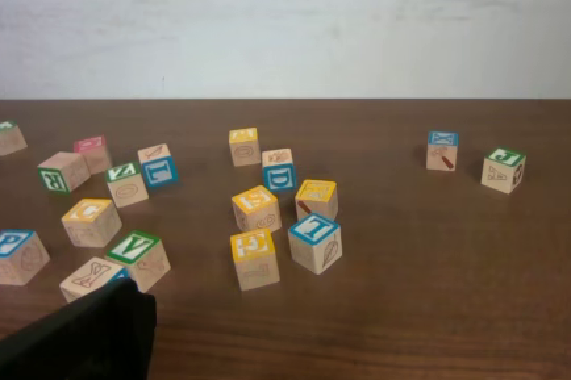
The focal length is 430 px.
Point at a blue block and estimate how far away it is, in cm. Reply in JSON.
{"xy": [279, 175], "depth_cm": 42.2}
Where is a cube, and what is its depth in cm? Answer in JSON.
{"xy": [315, 233], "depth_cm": 32.5}
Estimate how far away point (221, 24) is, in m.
0.59
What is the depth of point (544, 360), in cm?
26.1
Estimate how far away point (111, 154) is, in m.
0.51
